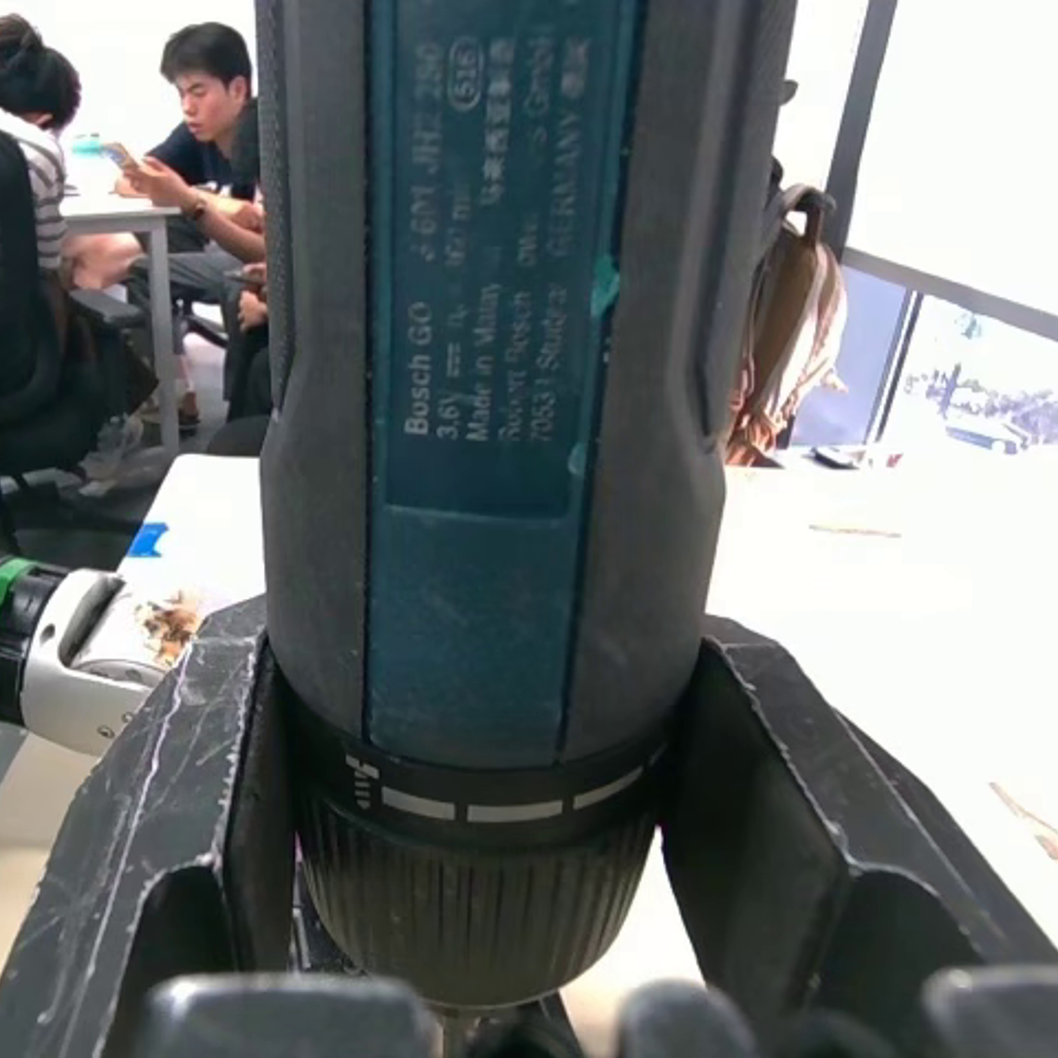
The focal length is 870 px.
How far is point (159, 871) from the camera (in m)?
0.056
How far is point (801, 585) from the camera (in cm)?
48.2
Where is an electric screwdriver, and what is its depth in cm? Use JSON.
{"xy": [508, 314], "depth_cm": 5.7}
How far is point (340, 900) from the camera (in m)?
0.083
